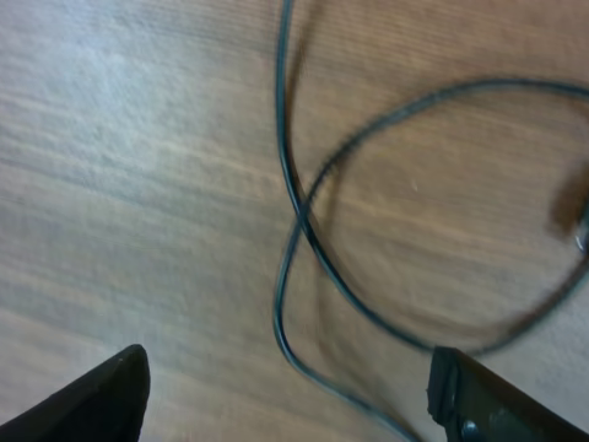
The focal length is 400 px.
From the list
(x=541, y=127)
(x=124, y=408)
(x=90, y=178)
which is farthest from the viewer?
(x=90, y=178)

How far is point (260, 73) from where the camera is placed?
150mm

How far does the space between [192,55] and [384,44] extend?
73 mm

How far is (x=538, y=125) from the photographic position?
5.43 inches

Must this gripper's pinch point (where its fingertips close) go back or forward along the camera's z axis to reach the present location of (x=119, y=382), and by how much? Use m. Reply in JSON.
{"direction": "back", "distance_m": 0.017}

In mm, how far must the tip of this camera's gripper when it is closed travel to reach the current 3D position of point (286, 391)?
75

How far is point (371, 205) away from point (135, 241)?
96 mm

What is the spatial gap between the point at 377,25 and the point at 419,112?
3.5cm

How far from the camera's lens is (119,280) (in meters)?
0.17

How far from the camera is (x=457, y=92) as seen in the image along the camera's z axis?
141 mm

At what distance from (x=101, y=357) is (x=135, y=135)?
3.81 inches

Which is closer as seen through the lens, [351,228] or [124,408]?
[124,408]

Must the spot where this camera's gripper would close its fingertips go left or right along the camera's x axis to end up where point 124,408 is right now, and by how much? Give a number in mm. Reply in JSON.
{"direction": "left", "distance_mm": 35}

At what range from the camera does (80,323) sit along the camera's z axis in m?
0.17

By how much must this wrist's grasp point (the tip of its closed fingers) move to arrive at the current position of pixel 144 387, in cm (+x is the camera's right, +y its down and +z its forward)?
(-3.5, 0.4, -0.2)

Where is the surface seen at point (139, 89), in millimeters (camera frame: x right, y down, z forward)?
(-62, -52, 157)

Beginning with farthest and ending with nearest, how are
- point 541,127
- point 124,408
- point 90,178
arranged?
point 90,178
point 541,127
point 124,408

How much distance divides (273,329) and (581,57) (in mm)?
148

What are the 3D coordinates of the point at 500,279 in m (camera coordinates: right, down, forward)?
(0.075, 0.021, 0.145)

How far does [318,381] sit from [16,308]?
0.14 metres

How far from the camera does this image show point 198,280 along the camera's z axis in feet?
0.53

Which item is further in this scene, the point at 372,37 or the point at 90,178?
the point at 90,178

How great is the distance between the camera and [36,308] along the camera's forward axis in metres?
0.17

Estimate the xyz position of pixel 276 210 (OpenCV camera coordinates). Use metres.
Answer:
(-0.007, -0.004, 0.154)

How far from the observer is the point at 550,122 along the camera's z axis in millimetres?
137

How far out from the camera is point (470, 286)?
0.481ft
